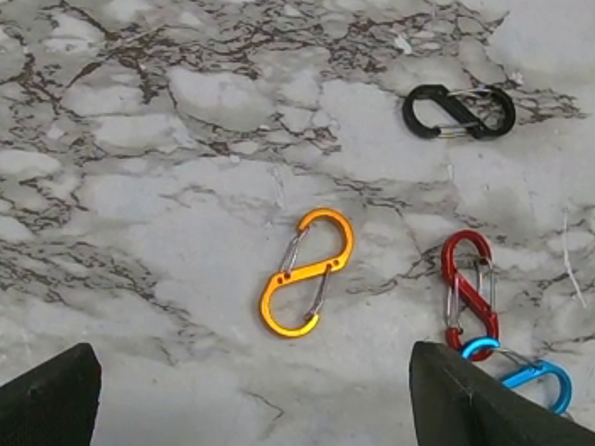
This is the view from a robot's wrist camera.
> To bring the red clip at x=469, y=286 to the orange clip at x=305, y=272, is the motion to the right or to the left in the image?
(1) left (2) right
1
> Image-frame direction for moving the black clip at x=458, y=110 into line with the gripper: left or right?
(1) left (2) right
1
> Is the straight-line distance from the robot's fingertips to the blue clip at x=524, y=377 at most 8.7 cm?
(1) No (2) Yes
1
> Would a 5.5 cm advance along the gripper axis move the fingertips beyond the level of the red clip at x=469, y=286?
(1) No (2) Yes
1
